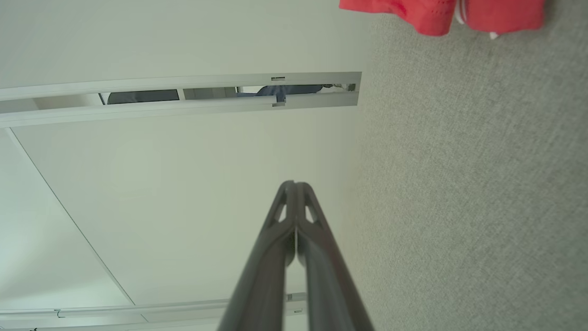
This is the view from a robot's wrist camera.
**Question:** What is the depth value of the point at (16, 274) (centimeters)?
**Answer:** 101.6 cm

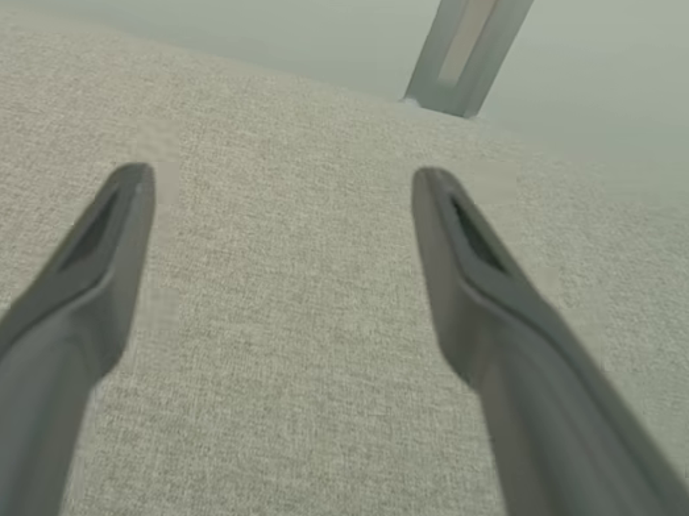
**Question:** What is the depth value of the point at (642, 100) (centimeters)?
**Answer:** 80.8 cm

